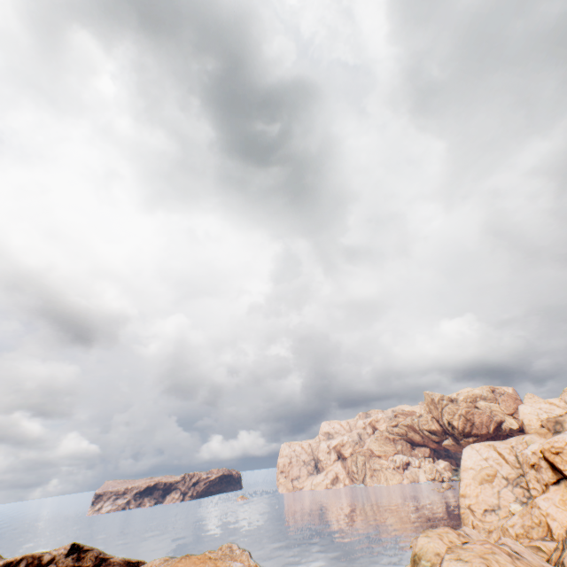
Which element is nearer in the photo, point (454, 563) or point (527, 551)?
point (454, 563)

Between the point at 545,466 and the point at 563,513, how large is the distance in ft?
31.4

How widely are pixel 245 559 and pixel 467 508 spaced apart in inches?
2329

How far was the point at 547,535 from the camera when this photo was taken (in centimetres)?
5378

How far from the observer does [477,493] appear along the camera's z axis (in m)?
75.2

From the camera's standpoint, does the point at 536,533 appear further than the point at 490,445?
No

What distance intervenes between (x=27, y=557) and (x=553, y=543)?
93157 millimetres

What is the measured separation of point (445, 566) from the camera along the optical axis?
25844 millimetres

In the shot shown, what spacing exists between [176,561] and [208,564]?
4637mm

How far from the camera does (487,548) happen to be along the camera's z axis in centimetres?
2692

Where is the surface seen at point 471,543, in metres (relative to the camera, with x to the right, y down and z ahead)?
(19.06, 26.33, 28.70)

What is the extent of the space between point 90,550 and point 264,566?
40662 millimetres

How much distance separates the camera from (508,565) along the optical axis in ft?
82.1

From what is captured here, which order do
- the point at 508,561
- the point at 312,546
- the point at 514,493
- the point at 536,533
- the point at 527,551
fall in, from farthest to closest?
the point at 312,546
the point at 514,493
the point at 536,533
the point at 527,551
the point at 508,561

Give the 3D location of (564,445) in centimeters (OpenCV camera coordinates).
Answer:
(5882, 3381, 5928)

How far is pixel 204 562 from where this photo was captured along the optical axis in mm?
37688

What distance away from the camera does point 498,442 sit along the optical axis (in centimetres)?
7800

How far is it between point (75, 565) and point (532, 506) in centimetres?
9815

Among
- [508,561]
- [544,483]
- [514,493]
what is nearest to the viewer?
[508,561]

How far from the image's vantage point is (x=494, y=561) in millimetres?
25141

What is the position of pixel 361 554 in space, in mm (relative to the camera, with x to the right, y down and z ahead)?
(18577, 64859, 67938)

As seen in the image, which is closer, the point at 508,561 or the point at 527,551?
the point at 508,561

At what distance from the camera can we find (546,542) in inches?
1588
